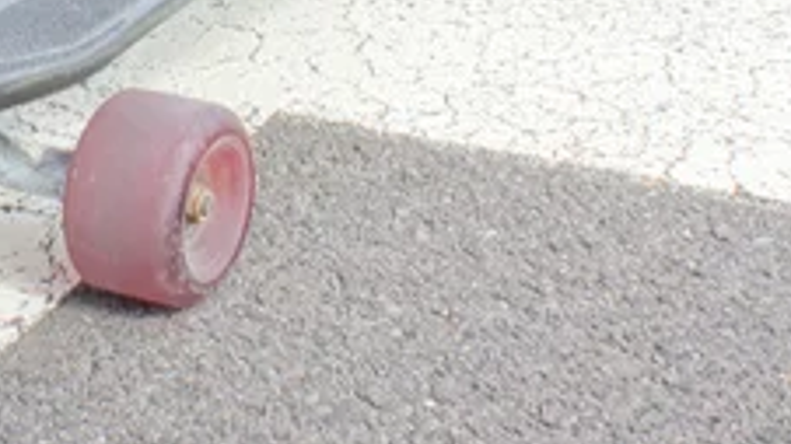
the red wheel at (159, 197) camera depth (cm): 60.2
